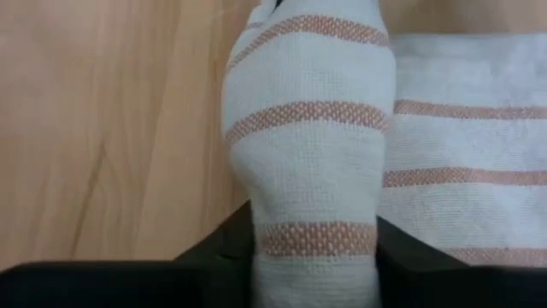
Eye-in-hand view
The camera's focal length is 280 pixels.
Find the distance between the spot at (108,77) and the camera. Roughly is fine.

About 14 centimetres from the camera.

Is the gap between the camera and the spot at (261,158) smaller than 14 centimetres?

Yes.

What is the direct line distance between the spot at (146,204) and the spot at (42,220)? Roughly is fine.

Close to 4 centimetres.

